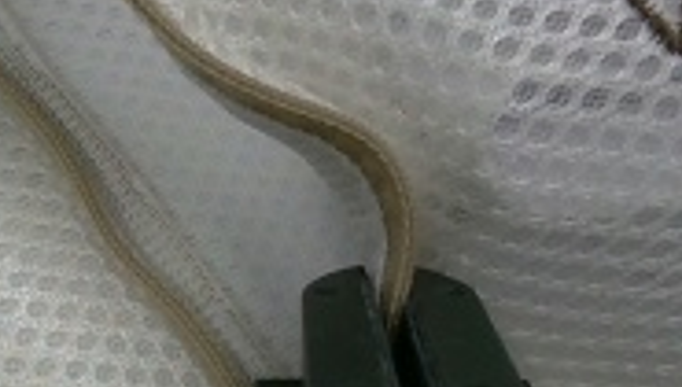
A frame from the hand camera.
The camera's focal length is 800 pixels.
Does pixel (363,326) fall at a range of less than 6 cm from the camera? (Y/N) N.
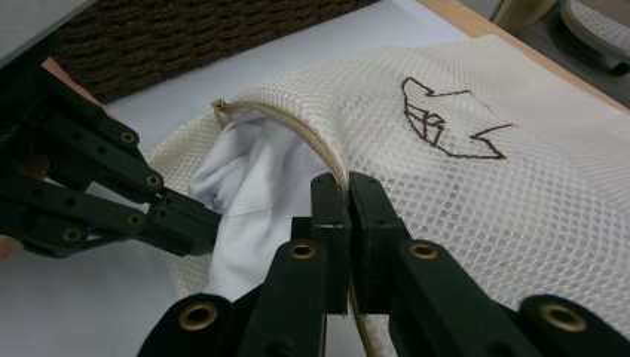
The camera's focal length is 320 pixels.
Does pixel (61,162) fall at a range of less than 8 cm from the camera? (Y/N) N.
